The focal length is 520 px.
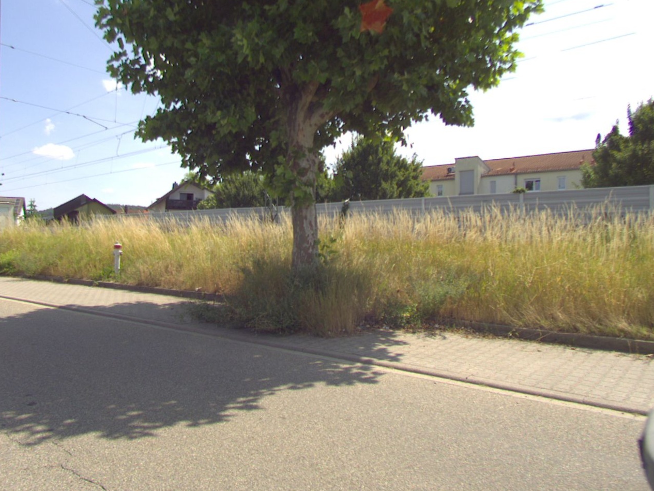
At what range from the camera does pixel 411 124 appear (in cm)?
852

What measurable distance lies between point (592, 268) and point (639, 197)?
1814 centimetres

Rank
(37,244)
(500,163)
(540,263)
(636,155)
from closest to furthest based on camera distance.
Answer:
(540,263) → (37,244) → (636,155) → (500,163)

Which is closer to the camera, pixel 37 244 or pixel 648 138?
pixel 37 244

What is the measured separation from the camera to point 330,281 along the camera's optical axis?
8193mm

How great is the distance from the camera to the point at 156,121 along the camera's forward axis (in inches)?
362

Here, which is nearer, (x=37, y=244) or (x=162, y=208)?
(x=37, y=244)

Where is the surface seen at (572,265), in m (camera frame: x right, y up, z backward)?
(3.56, -0.28, -8.19)

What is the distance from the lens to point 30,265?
48.0 feet

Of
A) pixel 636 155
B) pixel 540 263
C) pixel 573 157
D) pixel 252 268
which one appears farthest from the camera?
pixel 573 157

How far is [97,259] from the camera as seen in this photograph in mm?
14516

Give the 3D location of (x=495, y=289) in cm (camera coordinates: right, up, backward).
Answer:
(247, -63, -818)

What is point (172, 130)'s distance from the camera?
8.06 metres

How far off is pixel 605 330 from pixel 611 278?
0.90 meters

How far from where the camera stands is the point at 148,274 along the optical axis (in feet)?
41.1

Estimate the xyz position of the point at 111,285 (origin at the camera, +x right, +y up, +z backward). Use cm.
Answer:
(-578, -105, -1328)

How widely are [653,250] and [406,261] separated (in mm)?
3773

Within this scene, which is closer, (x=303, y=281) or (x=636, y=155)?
(x=303, y=281)

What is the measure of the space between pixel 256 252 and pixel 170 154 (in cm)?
370

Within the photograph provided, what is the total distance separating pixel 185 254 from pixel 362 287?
726cm

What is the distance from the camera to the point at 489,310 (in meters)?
8.10

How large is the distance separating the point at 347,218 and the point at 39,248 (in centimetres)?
1880

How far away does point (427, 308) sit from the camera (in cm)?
847
